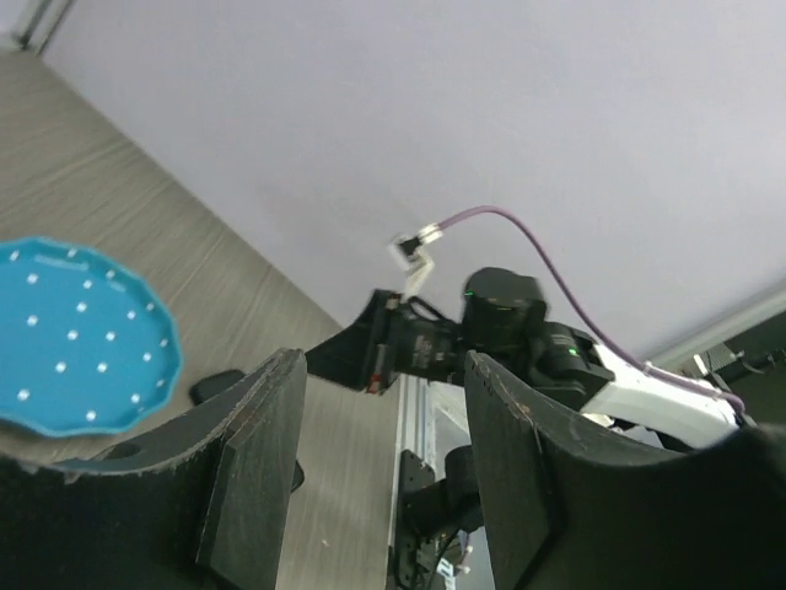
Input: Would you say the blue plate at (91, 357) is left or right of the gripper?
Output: Left.
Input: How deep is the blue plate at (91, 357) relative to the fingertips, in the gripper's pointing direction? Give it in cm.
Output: Approximately 15.3 cm.
